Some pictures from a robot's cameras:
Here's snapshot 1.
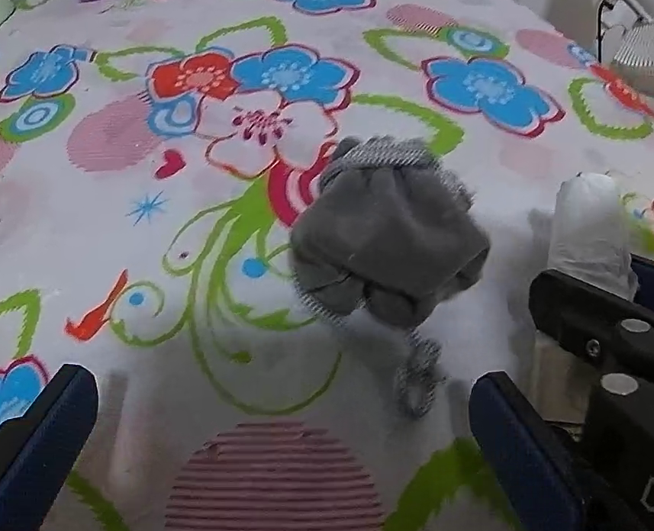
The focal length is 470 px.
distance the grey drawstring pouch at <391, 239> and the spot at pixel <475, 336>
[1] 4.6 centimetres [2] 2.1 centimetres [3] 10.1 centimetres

1

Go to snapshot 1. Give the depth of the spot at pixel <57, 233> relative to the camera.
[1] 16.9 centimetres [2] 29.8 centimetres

1

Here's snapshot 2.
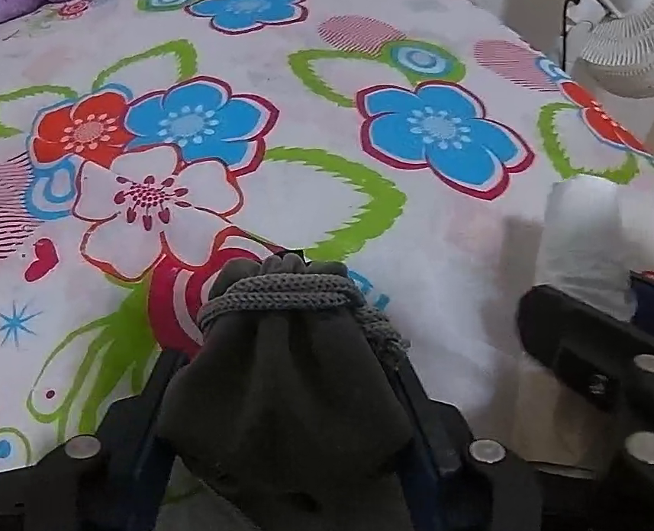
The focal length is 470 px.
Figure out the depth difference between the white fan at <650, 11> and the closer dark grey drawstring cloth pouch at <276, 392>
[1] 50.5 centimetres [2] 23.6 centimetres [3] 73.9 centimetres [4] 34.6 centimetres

4

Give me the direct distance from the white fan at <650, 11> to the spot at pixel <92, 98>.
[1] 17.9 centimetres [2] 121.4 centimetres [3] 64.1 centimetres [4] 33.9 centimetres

3

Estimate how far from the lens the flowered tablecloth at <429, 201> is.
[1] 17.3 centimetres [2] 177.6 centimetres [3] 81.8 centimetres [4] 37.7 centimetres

1

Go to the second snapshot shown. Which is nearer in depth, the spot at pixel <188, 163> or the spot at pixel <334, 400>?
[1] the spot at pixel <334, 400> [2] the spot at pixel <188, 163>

1

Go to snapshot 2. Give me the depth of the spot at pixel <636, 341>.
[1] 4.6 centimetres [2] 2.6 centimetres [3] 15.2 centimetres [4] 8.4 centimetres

4

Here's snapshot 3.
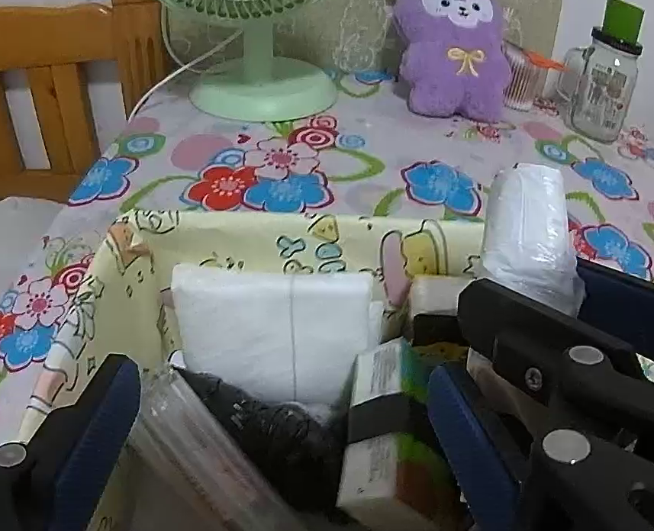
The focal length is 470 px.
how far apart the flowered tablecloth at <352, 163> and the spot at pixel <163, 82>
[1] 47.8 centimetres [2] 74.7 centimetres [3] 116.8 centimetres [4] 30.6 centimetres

4

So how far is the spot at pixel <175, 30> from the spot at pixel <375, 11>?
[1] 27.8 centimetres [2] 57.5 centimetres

1

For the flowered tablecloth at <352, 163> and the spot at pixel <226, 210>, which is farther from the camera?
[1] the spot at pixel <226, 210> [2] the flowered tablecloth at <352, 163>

2

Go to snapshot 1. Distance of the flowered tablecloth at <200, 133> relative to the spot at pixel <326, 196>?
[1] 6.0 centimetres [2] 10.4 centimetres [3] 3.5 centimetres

2

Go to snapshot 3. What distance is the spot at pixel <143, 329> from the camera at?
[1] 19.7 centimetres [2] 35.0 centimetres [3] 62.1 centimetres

1

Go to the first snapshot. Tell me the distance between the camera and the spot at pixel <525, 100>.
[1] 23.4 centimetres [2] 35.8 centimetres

1

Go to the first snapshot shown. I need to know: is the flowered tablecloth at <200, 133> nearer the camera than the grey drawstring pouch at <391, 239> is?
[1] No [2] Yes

1

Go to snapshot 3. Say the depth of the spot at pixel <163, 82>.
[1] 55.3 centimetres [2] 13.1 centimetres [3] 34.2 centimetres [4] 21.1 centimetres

1

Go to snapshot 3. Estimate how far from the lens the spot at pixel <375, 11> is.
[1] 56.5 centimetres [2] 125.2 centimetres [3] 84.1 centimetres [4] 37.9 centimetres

1

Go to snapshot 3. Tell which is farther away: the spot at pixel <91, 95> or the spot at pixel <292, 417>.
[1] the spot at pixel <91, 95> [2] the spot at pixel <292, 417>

1

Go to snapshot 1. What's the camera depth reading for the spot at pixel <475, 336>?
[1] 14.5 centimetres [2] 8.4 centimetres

1

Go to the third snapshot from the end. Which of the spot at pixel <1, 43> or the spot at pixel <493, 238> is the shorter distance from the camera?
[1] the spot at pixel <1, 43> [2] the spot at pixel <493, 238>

2

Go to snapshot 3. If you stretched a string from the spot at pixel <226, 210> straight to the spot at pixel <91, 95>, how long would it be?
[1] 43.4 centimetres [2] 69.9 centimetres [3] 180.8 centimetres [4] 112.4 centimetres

1

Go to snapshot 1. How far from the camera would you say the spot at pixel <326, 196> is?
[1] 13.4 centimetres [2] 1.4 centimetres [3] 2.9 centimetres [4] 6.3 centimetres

1

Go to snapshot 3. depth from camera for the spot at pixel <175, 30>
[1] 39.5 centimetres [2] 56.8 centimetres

2

